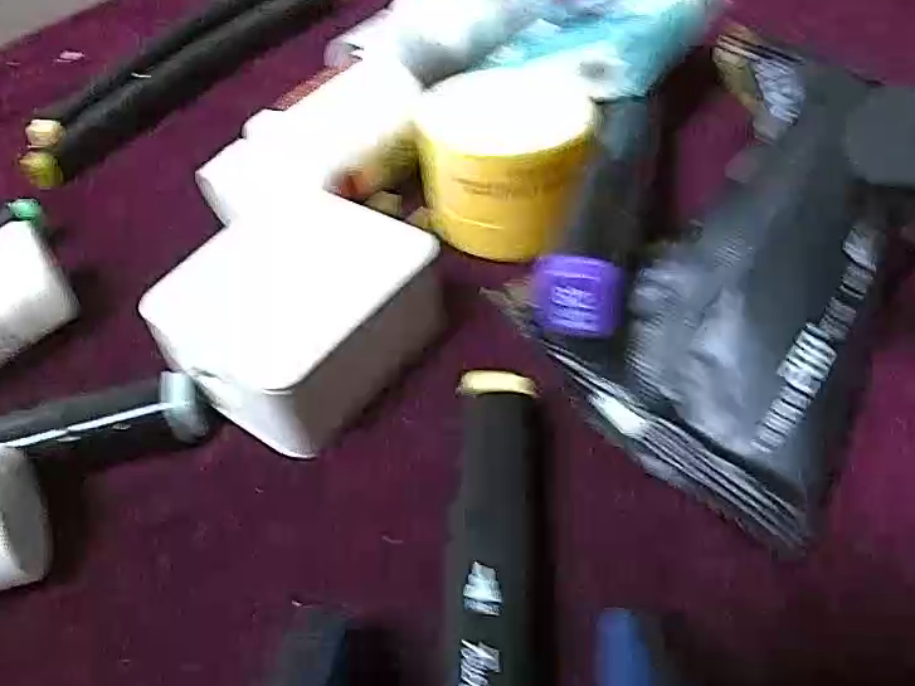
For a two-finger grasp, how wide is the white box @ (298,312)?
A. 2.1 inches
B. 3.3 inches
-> A. 2.1 inches
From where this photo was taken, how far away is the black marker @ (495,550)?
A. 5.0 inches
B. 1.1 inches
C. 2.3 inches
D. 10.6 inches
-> A. 5.0 inches
